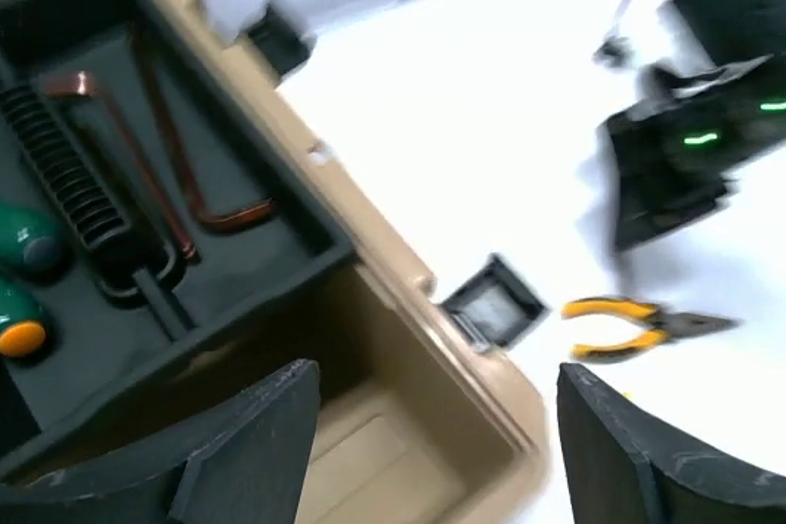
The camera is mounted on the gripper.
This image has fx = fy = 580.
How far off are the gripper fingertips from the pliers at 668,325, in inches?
15.9 in.
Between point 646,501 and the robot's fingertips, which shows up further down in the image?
Point 646,501.
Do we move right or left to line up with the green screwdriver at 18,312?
Left.
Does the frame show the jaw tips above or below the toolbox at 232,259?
Below.
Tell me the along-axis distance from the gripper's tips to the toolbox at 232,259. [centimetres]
16.2 cm.
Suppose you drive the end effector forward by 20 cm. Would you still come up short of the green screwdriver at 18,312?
No.
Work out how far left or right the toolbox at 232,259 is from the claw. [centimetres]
Left 13.1 cm.
